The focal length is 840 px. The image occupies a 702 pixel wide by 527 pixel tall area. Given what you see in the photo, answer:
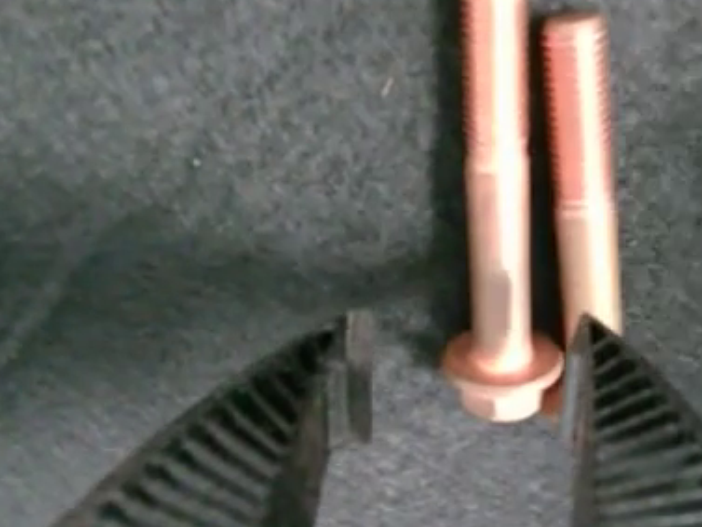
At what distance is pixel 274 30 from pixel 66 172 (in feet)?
0.13

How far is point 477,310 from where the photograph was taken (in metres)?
0.14

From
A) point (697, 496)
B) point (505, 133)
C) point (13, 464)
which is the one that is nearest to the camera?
point (697, 496)

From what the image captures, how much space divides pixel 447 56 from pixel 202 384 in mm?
74

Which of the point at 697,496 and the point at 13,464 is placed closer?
the point at 697,496

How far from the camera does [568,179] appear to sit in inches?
5.04

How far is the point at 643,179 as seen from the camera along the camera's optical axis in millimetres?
133

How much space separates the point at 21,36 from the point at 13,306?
0.05 m

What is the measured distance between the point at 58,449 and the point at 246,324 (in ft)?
0.16

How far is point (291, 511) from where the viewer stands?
0.340 feet

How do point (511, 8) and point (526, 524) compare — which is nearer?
point (511, 8)

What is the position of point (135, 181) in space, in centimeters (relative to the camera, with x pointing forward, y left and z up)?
(13.5, 3.4, 1.3)

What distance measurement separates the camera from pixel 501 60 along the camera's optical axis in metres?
0.12

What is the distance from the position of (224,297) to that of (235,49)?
4.3 centimetres

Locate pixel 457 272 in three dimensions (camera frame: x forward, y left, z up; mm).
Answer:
(144, -18, -2)

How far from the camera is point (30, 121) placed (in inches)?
5.21

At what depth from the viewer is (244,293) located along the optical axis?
145 millimetres

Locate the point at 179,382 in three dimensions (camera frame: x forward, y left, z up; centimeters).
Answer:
(15.7, 3.1, -2.1)

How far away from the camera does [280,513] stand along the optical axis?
99 millimetres

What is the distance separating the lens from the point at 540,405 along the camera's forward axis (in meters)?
0.15

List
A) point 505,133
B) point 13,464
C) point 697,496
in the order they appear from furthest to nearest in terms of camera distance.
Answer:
1. point 13,464
2. point 505,133
3. point 697,496

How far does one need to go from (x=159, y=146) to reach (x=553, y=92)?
0.06 metres

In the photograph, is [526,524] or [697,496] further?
[526,524]
